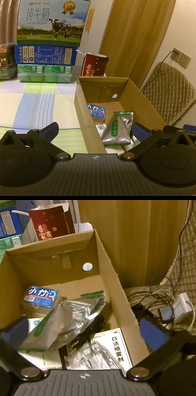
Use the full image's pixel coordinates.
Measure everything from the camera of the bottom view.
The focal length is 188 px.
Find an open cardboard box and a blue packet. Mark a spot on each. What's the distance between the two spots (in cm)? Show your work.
Open cardboard box: pixel (48, 255), depth ≈ 41.7 cm
Blue packet: pixel (41, 297), depth ≈ 40.0 cm
Offset in the image plane ≈ 9.3 cm
Depth offset = 41.7 - 40.0 = 1.7 cm
Total distance = sqrt(offset in the image plane^2 + depth offset^2) = sqrt(9.3^2 + 1.7^2) = 9.5 cm
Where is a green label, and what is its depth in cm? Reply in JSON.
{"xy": [80, 308], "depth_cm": 34.1}
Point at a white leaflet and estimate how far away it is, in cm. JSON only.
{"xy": [115, 345], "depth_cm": 28.9}
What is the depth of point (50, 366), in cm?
27.0
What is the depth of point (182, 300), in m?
0.58
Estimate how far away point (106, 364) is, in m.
0.26
